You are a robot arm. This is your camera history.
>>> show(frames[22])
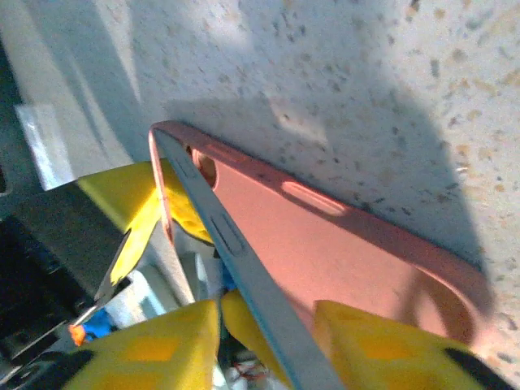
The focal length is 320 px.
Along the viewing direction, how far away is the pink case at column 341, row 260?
Close to 3.8 inches.
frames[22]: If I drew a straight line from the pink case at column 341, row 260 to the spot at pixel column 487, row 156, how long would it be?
About 1.9 inches.
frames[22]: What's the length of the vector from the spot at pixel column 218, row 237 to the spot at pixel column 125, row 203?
About 3.5 inches, straight-line.
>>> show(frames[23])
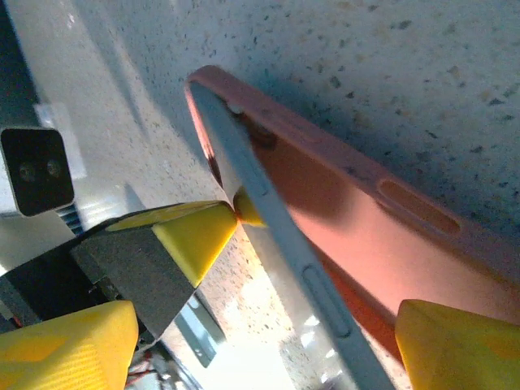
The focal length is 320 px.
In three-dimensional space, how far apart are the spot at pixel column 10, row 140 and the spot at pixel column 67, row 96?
roughly 12.4 inches
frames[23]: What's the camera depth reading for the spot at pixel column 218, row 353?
It's roughly 11.5 inches from the lens.
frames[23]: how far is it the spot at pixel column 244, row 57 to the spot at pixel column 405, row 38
They're about 2.9 inches apart.
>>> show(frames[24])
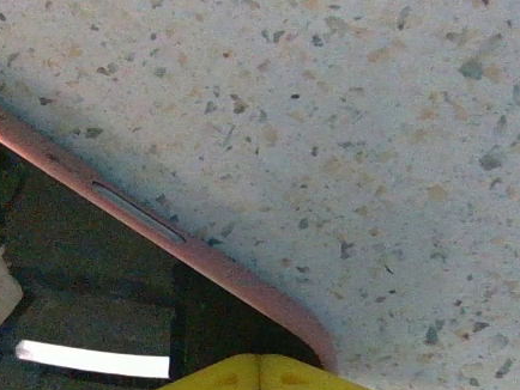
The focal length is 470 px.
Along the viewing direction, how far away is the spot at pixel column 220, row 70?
That's 3.4 inches.
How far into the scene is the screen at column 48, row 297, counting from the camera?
Approximately 3.6 inches.
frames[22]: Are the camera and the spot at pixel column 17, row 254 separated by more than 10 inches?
No.
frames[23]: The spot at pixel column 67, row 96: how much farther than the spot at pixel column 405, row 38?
I'd say 12.3 inches.
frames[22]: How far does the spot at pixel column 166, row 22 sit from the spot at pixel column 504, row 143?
Roughly 5.2 inches.
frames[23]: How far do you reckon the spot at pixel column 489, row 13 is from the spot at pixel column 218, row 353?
They're about 11.9 inches apart.
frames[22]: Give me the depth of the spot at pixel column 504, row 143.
Roughly 2.5 inches from the viewpoint.
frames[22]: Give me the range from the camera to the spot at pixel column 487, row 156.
Its depth is about 2.6 inches.
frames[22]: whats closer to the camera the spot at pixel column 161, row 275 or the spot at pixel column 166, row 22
The spot at pixel column 166, row 22 is nearer.
